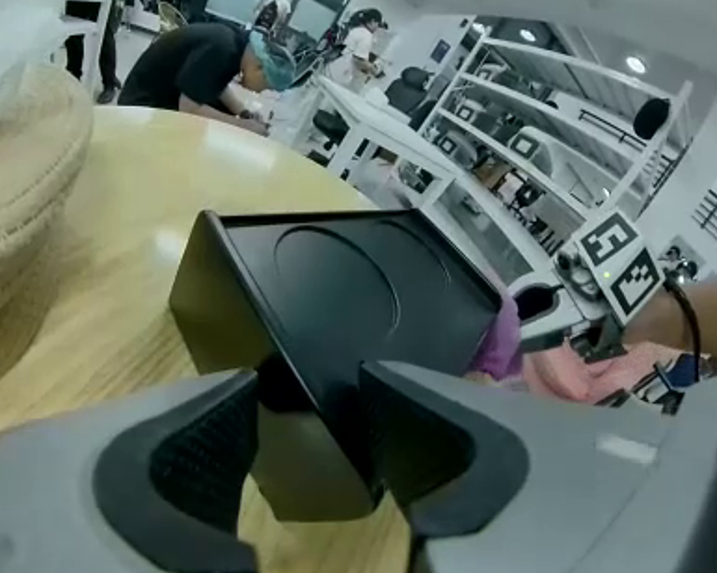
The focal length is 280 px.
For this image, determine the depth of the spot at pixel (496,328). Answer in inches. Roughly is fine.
11 in.
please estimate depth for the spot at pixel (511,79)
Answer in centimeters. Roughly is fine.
207 cm.
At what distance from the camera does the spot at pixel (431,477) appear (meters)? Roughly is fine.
0.08 m.
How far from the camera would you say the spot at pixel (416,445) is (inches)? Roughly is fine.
3 in.
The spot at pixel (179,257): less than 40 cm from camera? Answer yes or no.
Yes.
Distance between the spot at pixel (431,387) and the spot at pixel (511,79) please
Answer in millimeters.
3090 mm.
